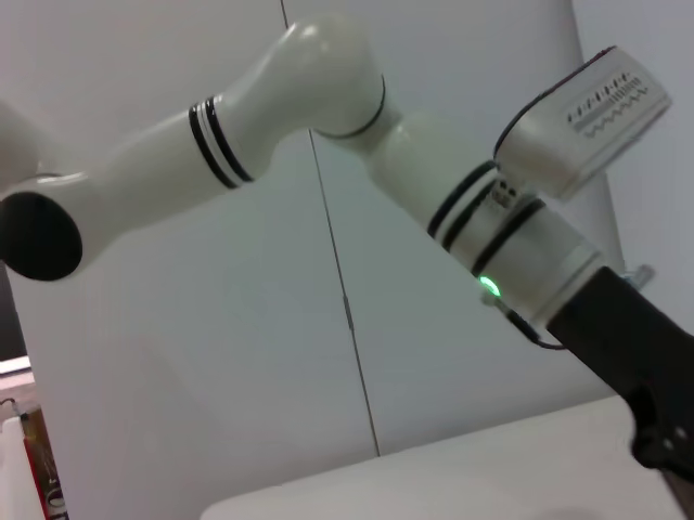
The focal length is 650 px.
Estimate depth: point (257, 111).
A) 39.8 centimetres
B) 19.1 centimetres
A
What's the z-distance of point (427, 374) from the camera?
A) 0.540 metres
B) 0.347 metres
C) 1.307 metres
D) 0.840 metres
D
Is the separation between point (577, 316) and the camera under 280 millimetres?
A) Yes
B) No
B
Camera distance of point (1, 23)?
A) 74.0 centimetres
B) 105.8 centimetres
A
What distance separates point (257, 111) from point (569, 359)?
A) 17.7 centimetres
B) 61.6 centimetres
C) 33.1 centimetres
B
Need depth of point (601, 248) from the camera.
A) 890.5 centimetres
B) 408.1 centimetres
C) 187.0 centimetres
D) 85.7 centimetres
D
